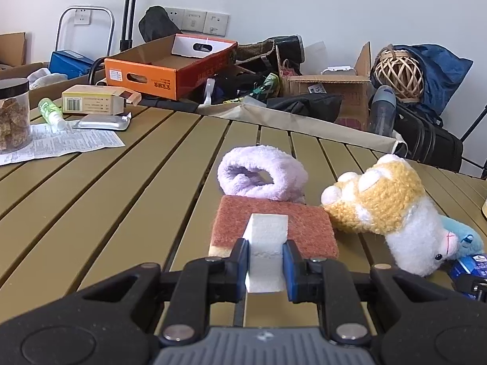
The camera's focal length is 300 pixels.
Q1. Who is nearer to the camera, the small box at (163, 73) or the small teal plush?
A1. small teal plush

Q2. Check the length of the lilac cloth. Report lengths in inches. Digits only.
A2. 3.9

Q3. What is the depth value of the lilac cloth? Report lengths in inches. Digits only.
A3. 12.1

